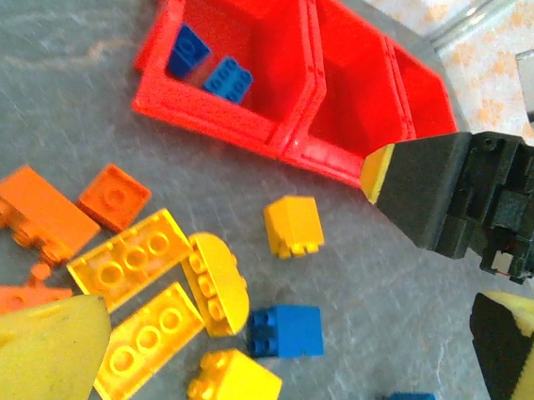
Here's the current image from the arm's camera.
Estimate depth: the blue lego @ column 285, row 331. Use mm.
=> Roughly 240 mm
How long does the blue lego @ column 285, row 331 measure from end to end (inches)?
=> Roughly 2.1 in
